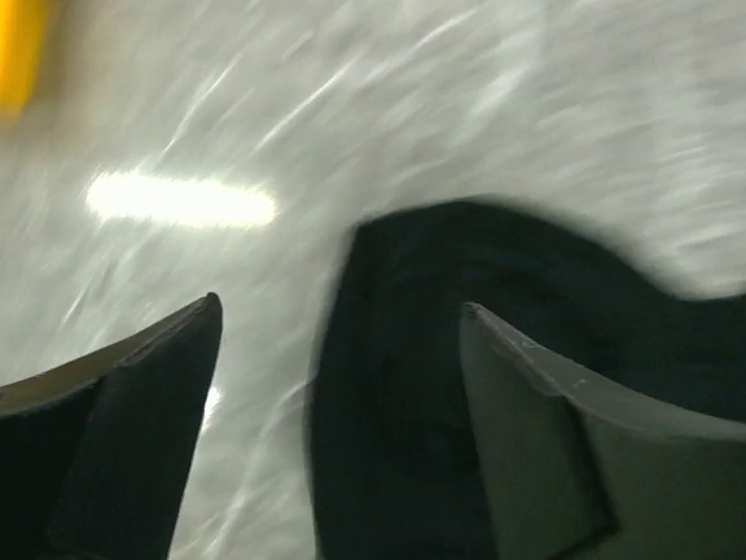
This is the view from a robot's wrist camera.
- Is the black fabric at (396,478) sitting left or right of the fingertips?
A. left
B. right
- B.
- What's the approach distance from the fingertips to the black fabric at (396,478) (centimeters)?
- 0.9 centimetres.
